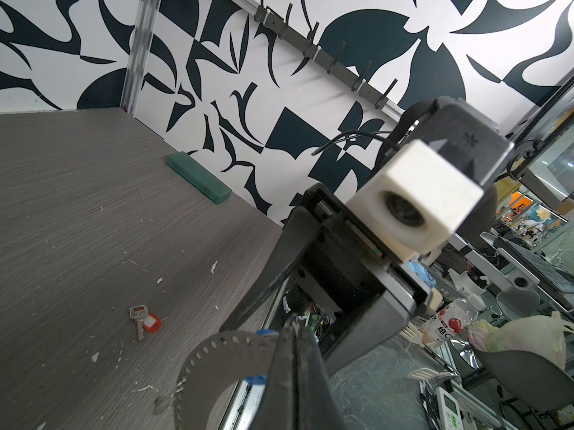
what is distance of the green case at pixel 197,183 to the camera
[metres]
0.688 m.
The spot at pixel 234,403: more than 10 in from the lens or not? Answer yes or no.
yes
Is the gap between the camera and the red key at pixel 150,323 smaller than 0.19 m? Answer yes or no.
no
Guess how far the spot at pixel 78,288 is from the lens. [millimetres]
The depth is 382 mm.
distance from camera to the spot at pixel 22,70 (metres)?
The depth is 0.546 m.
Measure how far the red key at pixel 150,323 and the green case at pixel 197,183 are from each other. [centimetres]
approx 38.2 cm
